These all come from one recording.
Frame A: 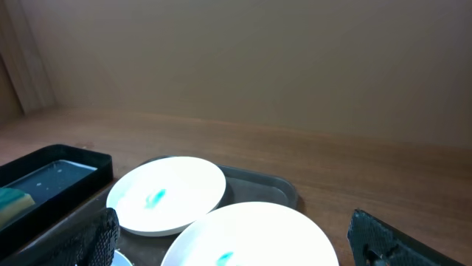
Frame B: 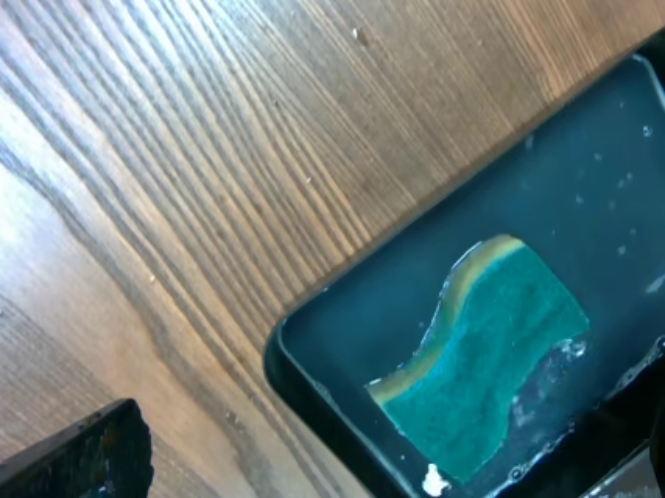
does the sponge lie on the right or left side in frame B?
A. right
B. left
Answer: A
